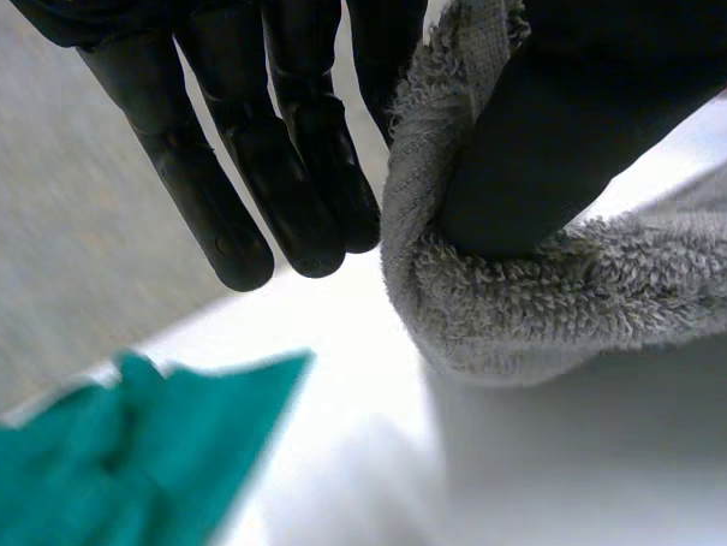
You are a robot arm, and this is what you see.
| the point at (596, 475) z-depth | 22.0 cm. |
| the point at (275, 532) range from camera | 26.1 cm. |
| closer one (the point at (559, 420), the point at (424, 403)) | The point at (559, 420). |
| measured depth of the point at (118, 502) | 28.5 cm. |
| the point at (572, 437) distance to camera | 24.3 cm. |
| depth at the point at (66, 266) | 60.5 cm. |
